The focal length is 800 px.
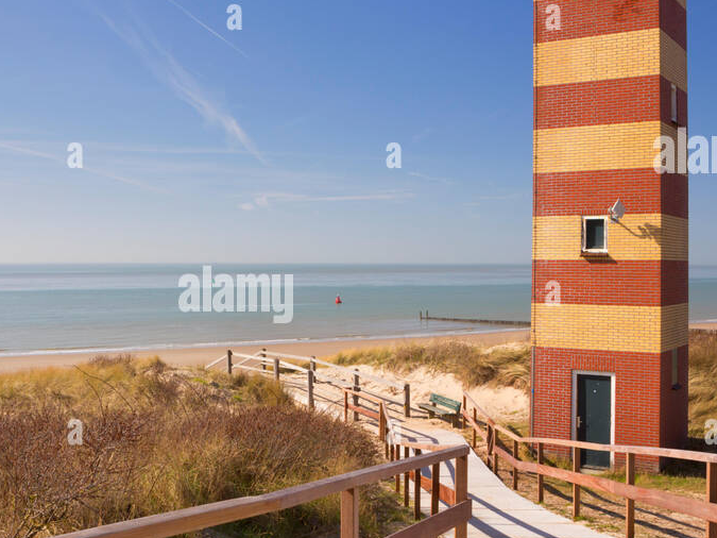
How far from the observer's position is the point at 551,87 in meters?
18.3

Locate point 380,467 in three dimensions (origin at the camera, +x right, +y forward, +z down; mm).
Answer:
(142, 5281, 1317)

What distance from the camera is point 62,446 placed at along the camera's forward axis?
21.6 ft

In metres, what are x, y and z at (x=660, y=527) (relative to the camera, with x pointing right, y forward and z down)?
(3.77, 10.56, 3.31)

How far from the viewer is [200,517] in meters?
3.39

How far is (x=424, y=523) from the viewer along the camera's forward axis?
615 cm

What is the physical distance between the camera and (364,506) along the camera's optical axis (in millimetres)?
8401

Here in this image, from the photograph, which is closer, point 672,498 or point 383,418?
point 672,498

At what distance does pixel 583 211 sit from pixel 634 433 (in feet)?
15.5

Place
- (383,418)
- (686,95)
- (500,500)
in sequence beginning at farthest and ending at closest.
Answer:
(686,95) → (383,418) → (500,500)

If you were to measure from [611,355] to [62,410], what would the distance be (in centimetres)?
1143

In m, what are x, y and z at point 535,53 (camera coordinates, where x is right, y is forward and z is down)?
(3.71, 18.59, -4.57)

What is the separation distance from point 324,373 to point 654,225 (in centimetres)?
1377

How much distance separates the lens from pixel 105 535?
2790 mm

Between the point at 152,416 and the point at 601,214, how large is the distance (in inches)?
447

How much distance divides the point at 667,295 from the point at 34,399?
1287 centimetres

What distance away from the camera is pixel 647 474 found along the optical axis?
17.1 meters

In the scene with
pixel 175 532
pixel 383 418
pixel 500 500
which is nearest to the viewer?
pixel 175 532

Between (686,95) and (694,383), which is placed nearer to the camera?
(686,95)

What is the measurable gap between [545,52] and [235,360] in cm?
1956

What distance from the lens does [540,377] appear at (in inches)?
724

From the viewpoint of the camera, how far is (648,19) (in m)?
17.7

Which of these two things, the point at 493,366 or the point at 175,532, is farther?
the point at 493,366
